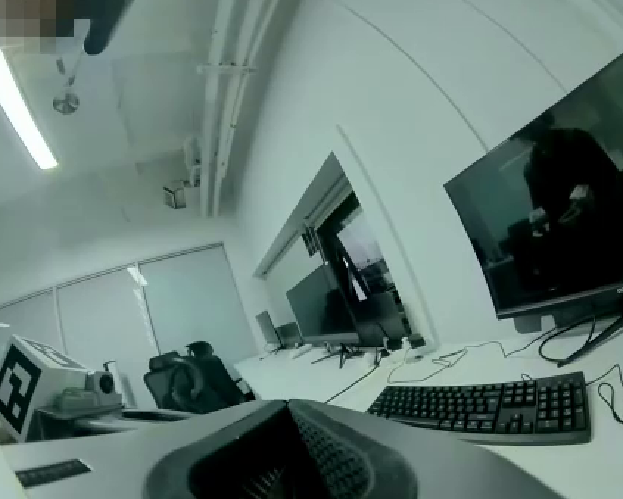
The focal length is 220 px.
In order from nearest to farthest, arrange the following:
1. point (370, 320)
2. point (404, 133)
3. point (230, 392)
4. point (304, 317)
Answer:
point (404, 133), point (370, 320), point (304, 317), point (230, 392)

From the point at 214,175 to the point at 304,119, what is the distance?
1.602 meters

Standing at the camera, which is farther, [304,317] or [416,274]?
[304,317]

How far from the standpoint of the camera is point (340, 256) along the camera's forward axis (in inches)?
69.53

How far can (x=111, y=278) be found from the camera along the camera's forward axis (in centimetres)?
227.9

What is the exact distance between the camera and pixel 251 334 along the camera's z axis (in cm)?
275.9

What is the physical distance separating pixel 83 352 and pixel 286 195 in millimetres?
3133

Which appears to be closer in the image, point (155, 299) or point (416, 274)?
point (416, 274)

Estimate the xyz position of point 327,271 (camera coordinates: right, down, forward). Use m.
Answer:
(0.071, 0.094, 0.967)

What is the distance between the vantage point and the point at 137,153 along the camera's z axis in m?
2.429

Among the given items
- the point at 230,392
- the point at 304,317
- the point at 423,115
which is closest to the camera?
the point at 423,115

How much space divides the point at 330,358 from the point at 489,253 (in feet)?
3.217

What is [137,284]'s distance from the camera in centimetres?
240.4

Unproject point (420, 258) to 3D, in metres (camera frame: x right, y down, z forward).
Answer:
(0.446, 0.026, 0.886)

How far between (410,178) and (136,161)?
3315 mm

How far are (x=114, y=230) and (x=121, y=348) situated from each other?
1648mm

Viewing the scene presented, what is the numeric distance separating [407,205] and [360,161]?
13.25 inches

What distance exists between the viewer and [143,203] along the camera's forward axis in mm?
2786

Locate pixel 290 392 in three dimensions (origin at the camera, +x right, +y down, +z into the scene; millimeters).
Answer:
(-79, 608, 830)

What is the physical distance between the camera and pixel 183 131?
249.9cm

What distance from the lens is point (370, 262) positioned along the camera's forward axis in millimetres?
1487

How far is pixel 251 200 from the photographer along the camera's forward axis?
98.20 inches

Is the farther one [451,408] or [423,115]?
[423,115]
